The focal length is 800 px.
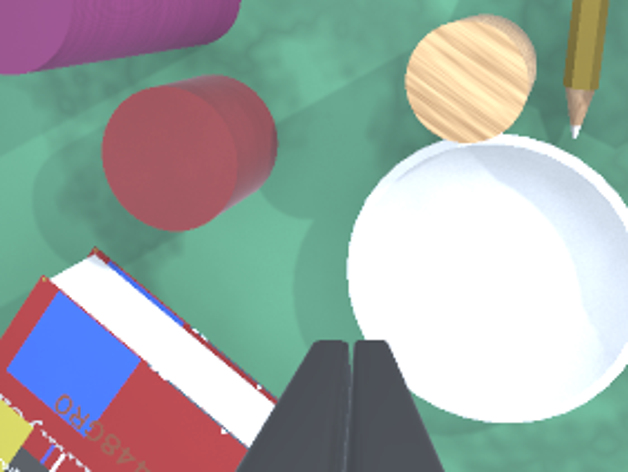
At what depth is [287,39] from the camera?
242 mm

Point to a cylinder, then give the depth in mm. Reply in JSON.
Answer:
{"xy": [472, 77], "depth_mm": 186}

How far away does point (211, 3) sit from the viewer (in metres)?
0.225

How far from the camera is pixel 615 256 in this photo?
22.1cm

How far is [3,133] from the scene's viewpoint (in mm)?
285

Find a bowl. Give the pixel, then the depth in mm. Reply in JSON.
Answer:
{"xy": [499, 278], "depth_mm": 240}

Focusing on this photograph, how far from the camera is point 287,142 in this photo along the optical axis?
0.253 m
